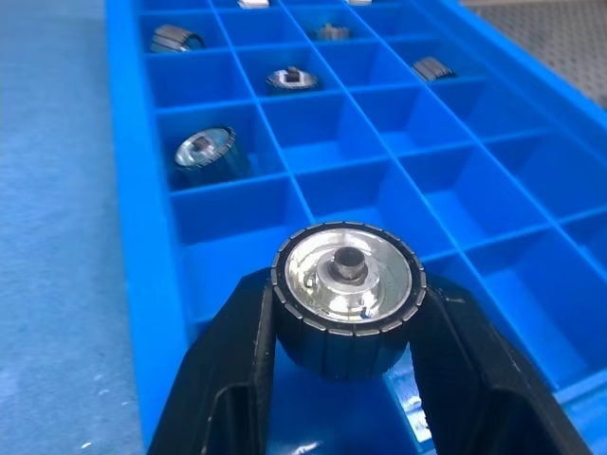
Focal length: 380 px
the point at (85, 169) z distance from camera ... 195 mm
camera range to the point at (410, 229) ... 168 mm
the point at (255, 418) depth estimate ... 61 mm
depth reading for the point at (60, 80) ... 241 mm
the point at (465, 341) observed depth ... 66 mm
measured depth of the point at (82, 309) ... 147 mm
